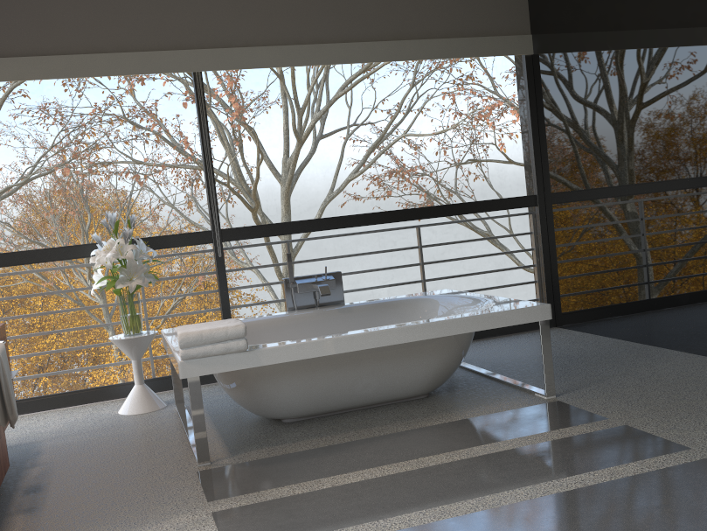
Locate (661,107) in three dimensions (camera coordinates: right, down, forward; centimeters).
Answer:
(191, -98, 483)

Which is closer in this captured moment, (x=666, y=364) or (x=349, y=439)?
(x=349, y=439)

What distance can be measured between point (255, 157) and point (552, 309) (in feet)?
9.93

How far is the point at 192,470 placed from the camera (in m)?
3.55

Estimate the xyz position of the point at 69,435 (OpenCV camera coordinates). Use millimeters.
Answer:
(-1641, 979, 4447)

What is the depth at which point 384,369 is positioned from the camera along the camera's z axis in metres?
4.13

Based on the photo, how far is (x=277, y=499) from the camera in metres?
3.06

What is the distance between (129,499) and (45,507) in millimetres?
358

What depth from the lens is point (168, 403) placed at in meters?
5.00

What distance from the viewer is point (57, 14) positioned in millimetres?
5094

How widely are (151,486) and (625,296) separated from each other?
11.5 ft

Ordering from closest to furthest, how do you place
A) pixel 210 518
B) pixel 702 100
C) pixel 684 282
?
pixel 210 518
pixel 702 100
pixel 684 282

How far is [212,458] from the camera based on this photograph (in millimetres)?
3694

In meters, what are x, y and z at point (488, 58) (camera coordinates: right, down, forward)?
(1.45, -2.22, 8.37)

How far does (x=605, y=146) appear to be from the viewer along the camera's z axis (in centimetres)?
542

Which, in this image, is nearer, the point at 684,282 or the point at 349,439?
the point at 349,439

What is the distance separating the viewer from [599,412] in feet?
12.4

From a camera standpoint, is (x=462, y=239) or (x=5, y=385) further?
(x=462, y=239)

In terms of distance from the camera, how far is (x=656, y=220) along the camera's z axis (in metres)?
5.00

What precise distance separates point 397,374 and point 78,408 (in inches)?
91.6

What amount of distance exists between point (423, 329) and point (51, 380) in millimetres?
49543

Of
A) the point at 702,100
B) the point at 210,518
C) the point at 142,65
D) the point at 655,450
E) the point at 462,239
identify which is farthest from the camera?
the point at 462,239

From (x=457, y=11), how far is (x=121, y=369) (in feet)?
107
